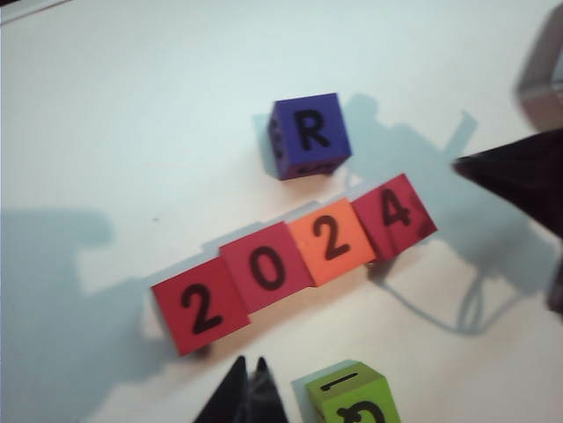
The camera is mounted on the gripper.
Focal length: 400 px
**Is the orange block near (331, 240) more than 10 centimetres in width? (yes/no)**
no

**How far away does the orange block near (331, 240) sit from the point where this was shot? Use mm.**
289 millimetres

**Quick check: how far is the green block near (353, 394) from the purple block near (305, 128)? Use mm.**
192 millimetres

